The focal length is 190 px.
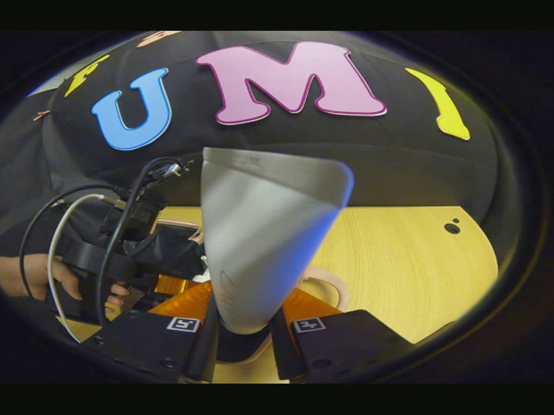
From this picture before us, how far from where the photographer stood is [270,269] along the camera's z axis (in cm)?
6.1

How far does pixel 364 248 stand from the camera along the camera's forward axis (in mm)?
341

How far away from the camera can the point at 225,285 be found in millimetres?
71

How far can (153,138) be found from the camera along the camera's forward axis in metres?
0.376

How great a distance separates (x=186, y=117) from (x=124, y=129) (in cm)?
19.8

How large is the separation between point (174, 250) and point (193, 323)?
0.914 feet

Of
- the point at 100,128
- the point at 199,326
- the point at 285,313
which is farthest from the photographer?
the point at 100,128

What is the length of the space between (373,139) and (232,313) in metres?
0.430

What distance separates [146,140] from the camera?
14.70 inches

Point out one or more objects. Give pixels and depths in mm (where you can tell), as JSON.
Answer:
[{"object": "grey tube", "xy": [265, 242], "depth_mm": 58}, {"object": "wooden table", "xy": [421, 271]}]

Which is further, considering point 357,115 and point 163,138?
point 163,138

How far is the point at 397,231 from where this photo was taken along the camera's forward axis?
0.367 metres

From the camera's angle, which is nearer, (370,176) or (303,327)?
(303,327)

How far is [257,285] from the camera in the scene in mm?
65

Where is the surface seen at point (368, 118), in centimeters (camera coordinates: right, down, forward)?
(20.8, -21.5, 31.9)

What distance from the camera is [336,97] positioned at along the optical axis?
0.304m

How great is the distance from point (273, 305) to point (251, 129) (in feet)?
1.281

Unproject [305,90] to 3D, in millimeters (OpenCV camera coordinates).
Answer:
(72, -271, 305)
